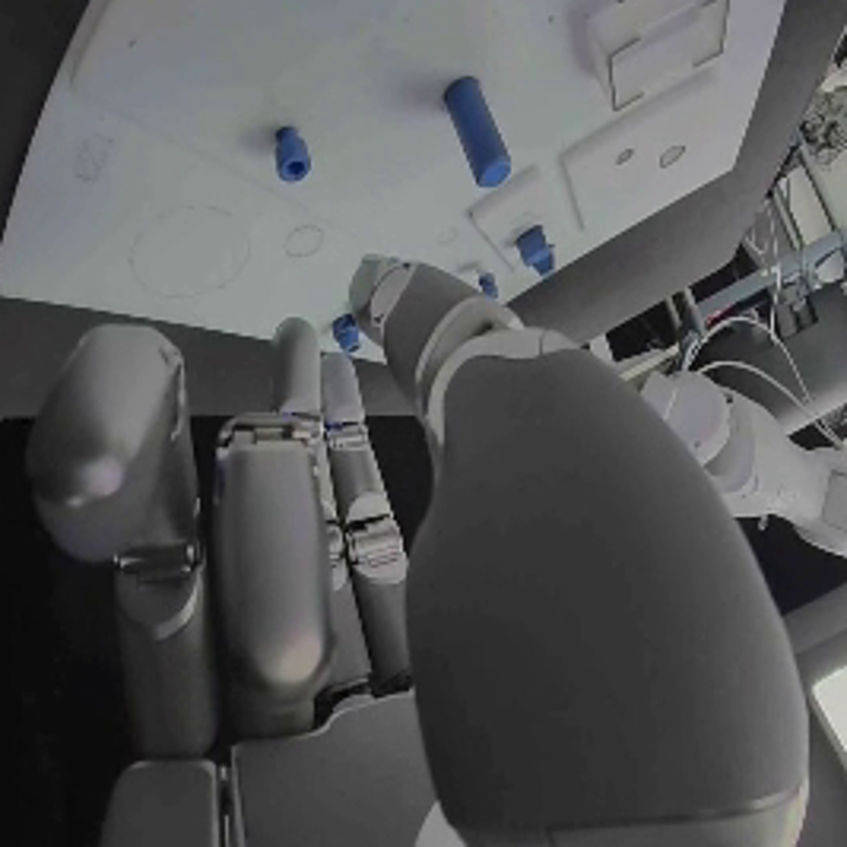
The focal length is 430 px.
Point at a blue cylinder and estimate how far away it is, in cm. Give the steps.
Location: (467, 106)
Edge pixels: (457, 84), (498, 183)
Apparent size = √((498 − 457)² + (183 − 84)²) = 107 px
True size ≈ 3.8 cm
Distance from the camera = focal length × true size ÷ apparent size = 430 × 3.8 ÷ 107 = 15.3 cm
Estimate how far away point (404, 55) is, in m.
0.127
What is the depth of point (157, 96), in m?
0.095
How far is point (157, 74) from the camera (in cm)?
9.0
